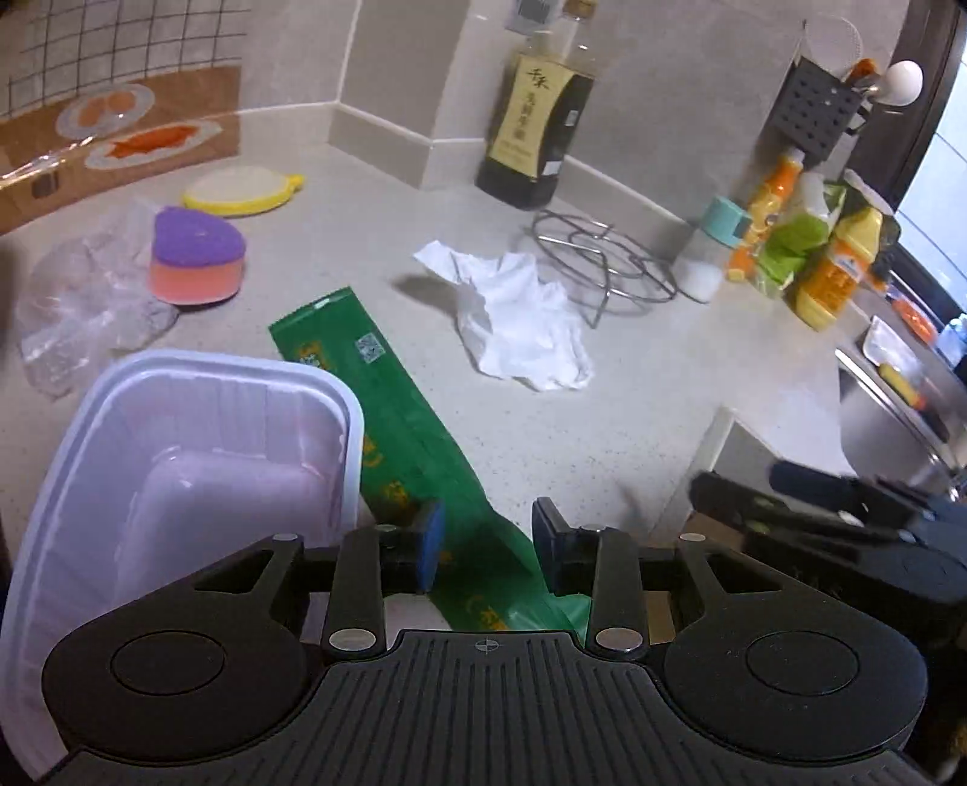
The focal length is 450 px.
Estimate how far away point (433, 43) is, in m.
0.367
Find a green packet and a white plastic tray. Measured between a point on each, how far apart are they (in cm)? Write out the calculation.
Green packet: pixel (488, 577), depth ≈ 17.0 cm
White plastic tray: pixel (186, 457), depth ≈ 17.8 cm
Offset in the image plane ≈ 14.9 cm
Depth offset = 17.8 − 17.0 = 0.8 cm
Distance = √(offset in the image plane² + depth offset²) = √(14.9² + 0.8²) = 14.9 cm
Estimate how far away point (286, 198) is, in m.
0.359
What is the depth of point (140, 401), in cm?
15.4
